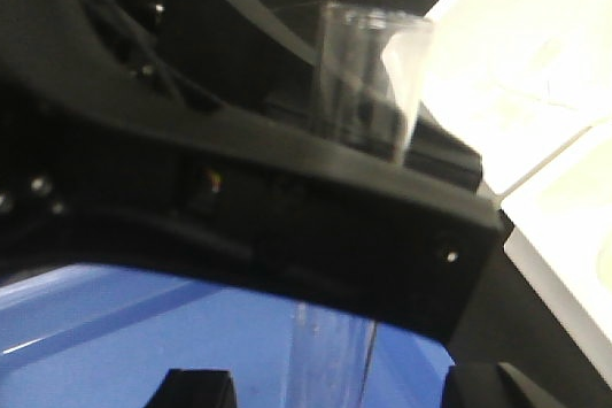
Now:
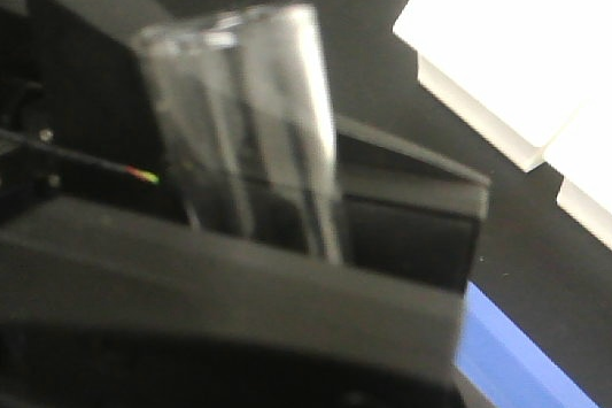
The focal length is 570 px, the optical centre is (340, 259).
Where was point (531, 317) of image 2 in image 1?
[462, 348]
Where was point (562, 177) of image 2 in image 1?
[513, 225]
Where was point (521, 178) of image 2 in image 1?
hidden
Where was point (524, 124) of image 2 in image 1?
[488, 172]
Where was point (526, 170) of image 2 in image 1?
hidden
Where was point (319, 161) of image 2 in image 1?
moved
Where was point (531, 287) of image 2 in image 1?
[467, 321]
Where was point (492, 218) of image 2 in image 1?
hidden
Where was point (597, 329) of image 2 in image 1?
[518, 369]
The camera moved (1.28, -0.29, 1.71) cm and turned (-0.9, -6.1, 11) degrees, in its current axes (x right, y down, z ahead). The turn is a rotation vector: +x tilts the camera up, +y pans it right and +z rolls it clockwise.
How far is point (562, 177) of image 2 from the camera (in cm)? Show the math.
Same point in image 1: (513, 225)
Lens distortion: small
Corrected for the turn = (513, 225) rotated by (0.9, 6.1, -11) degrees = (571, 175)
Shift in x = 571 − 562 = 9 px, too small to triangulate
Estimated depth ≈ 42.9 cm
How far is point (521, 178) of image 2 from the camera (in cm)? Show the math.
Same point in image 1: hidden, so can't triangulate
Estimated depth ≈ 42.9 cm
